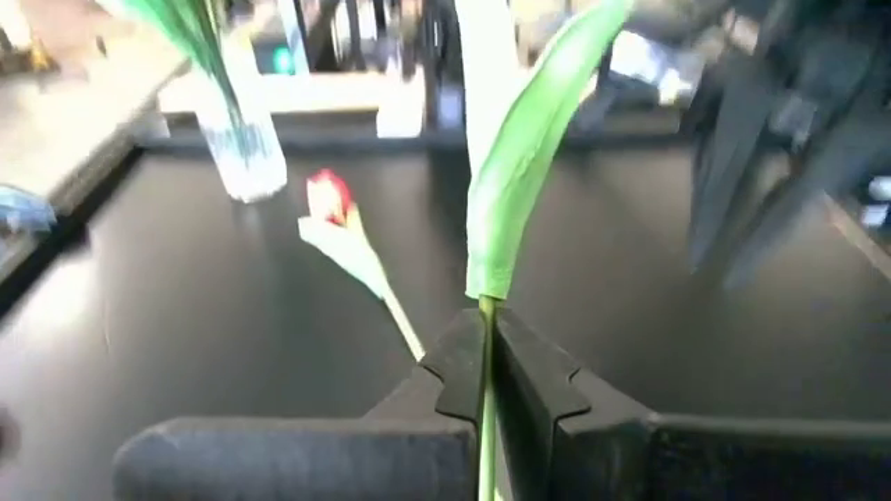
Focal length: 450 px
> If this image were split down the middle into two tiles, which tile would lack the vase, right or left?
right
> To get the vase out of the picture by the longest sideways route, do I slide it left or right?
right
